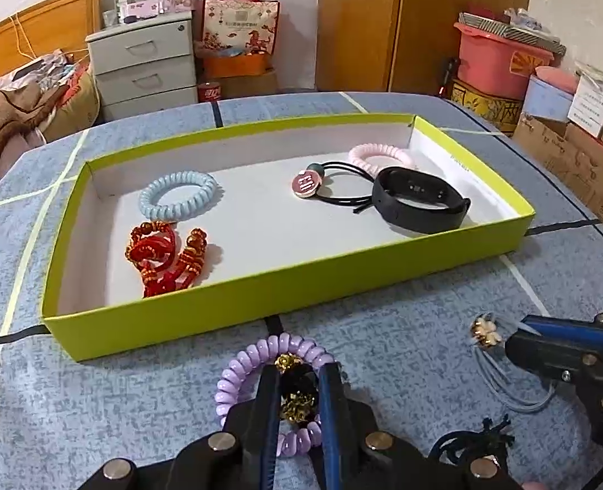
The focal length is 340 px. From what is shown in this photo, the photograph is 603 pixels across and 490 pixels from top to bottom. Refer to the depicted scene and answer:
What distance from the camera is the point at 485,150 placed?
317 mm

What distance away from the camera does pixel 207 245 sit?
0.19 metres

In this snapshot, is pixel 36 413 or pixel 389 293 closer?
pixel 36 413

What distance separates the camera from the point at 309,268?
0.14 m

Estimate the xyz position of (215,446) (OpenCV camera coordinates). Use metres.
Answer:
(-0.021, 0.047, 0.070)

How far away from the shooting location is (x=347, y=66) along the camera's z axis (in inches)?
49.65

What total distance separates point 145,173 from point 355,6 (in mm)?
1229

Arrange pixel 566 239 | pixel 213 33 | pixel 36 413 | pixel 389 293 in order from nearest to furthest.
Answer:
pixel 36 413
pixel 389 293
pixel 566 239
pixel 213 33

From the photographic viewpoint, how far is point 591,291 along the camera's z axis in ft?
0.59

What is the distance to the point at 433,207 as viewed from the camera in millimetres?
228

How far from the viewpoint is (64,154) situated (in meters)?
0.29

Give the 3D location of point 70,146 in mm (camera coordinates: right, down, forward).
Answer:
(-250, -116, 304)

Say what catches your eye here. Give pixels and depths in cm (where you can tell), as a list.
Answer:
- lime-green tray (292,287): 14.5 cm
- blue coil (178,195): 22.5 cm
- flower charm (485,332): 14.6 cm
- red beaded bracelet (164,259)
- purple coil hair tie (242,365)
- black wristband (418,206)

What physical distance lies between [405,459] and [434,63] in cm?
119.2

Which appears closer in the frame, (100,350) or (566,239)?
(100,350)

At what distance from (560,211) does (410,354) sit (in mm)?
229

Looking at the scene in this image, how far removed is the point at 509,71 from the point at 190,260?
43.38 inches

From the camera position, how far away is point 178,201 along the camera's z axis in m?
0.22
